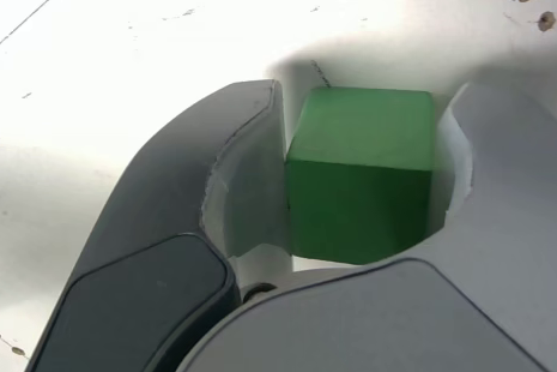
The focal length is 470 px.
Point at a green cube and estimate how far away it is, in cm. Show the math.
Pixel: (359, 157)
Opposite edges: (287, 172), (430, 179)
Size in the image = √((430 - 287)² + (179 - 172)²) = 143 px
True size ≈ 3.5 cm
Distance from the camera = focal length × true size / size in the image = 470 × 3.5 / 143 = 11.5 cm
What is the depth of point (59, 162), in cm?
21.0
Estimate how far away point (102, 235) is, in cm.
7.7
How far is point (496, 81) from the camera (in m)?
0.14
